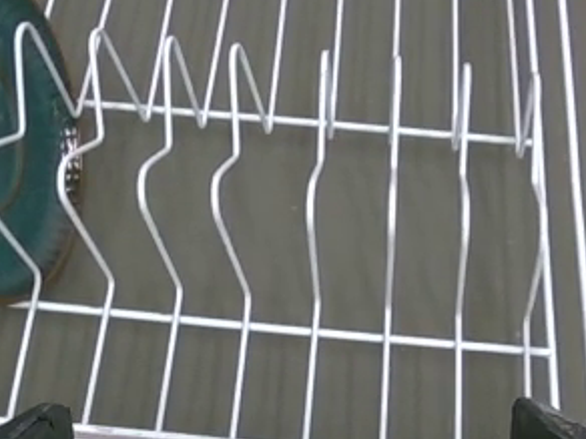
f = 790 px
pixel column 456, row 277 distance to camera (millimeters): 372
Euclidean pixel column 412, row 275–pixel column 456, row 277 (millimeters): 21
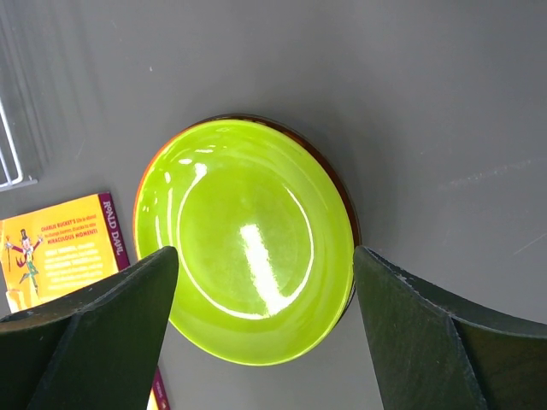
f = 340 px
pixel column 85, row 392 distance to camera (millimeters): 75
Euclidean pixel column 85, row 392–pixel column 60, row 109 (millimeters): 277
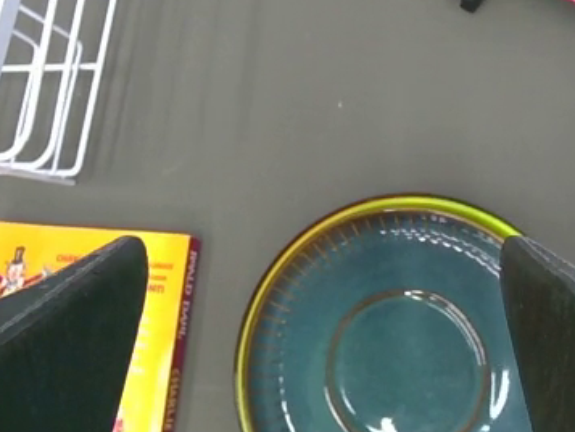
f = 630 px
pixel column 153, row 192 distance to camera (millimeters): 357
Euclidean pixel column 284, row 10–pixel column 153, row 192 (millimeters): 127
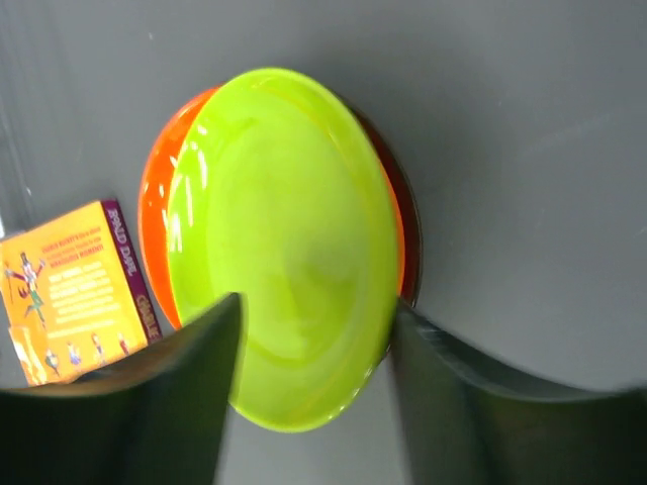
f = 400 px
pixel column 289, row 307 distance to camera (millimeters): 161
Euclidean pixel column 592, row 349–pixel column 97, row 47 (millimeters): 310
